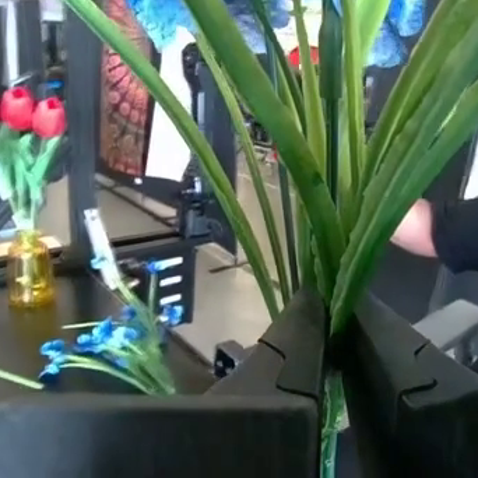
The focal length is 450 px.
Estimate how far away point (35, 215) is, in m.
0.646
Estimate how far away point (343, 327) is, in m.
0.088
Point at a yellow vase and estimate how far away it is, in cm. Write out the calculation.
Location: (31, 276)
Edges: (30, 231), (30, 309)
Span in the image = 309 - 231 = 78 px
Physical span ≈ 11.9 cm
Depth = focal length * physical span / span in the image = 450 * 11.9 / 78 = 68.7 cm
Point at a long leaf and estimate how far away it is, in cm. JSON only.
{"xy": [326, 227], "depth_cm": 9.8}
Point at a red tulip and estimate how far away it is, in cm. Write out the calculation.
Location: (16, 108)
Edges: (17, 87), (17, 130)
Span in the image = 130 - 87 = 43 px
Physical span ≈ 5.0 cm
Depth = focal length * physical span / span in the image = 450 * 5.0 / 43 = 52.3 cm
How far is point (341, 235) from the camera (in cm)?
10.1
